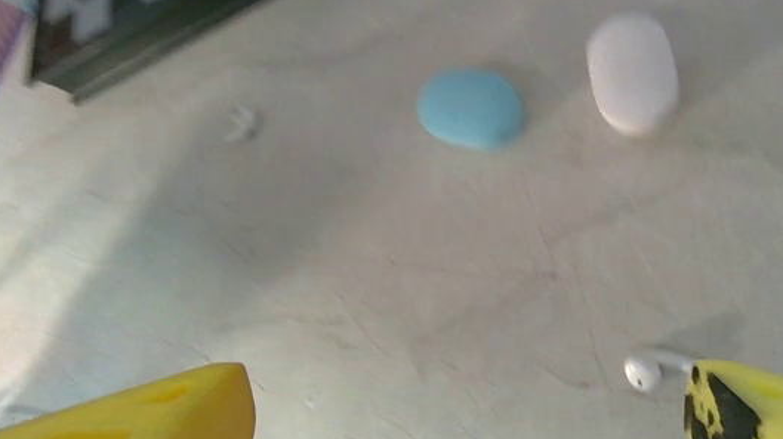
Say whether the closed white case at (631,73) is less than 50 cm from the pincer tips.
yes
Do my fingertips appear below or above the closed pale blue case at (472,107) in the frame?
below
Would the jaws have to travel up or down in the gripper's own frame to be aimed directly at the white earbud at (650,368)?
down
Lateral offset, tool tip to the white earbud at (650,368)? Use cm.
8.4 cm right
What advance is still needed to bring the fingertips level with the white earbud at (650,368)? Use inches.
5.0 in
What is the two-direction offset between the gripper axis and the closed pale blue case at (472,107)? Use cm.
0.6 cm right; 3.5 cm down
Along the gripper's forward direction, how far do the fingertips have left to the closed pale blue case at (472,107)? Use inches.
9.2 in
